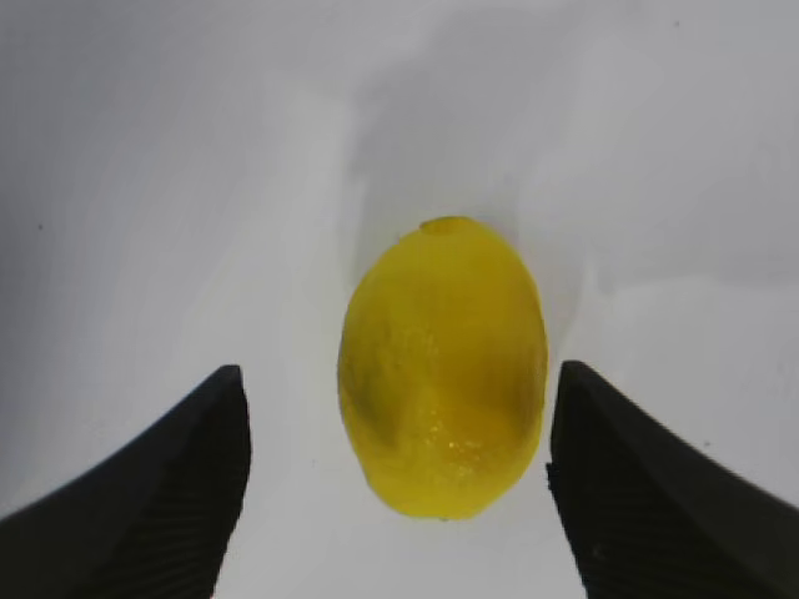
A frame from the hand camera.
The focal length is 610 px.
How far must I translate sideways so my jaws align with the lemon at (443, 367)? I need it in cm. A rough figure will do.
-> right: 1 centimetre
